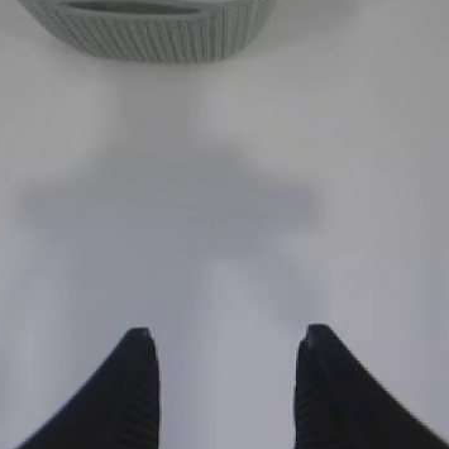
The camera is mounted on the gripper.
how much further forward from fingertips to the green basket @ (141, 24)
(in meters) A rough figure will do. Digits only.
0.22
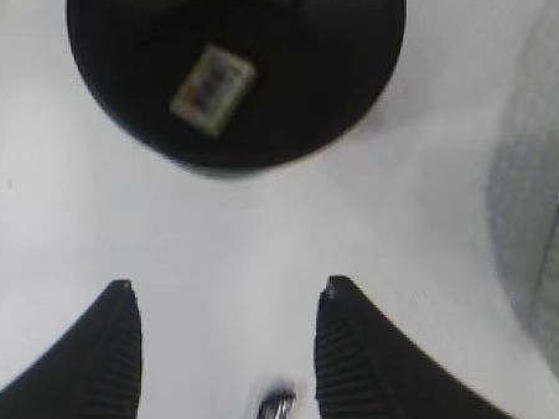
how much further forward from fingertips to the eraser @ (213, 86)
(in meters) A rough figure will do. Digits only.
0.13
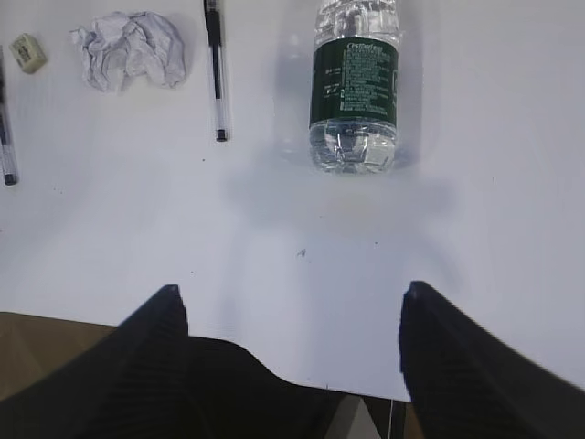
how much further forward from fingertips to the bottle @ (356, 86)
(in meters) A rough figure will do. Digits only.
0.19
